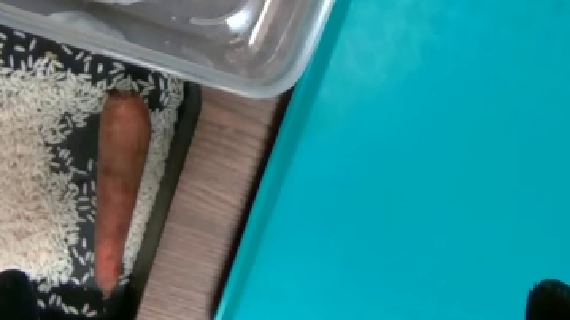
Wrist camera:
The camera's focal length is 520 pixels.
grip width for the carrot at x=124, y=141: 2.2 centimeters
